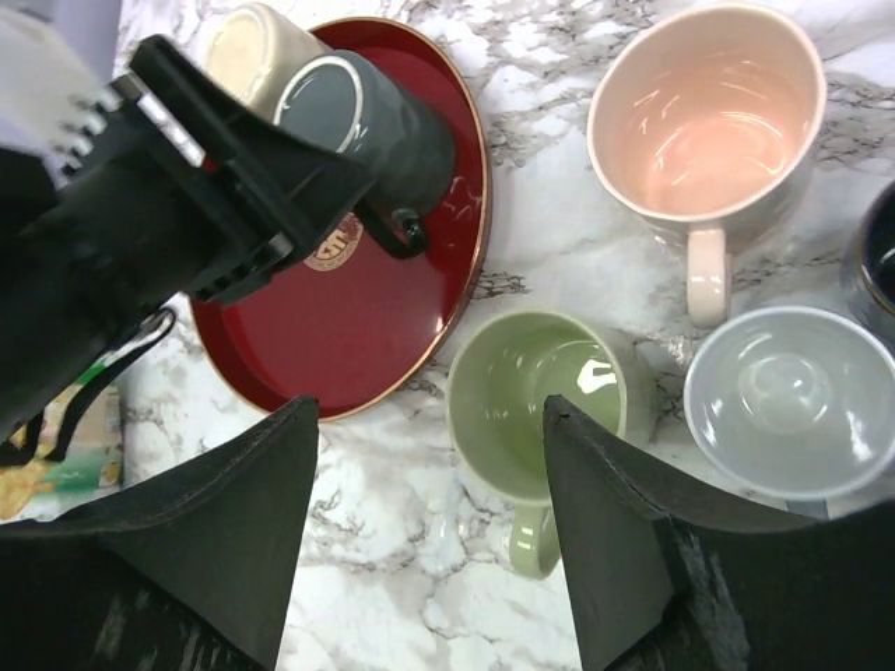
- fingertips to the green mug at [533, 355] (centimeters): 16.8
- the cream mug at [706, 111] along-axis offset from the gripper tips (centimeters): 18.5
- the task mug at [869, 262] sideways distance from gripper (centimeters): right by 15.4
- fingers to the task mug at [869, 262] forward along the gripper's pointing direction (centimeters): 6.2
- required lateral move for the cream mug at [706, 111]: right
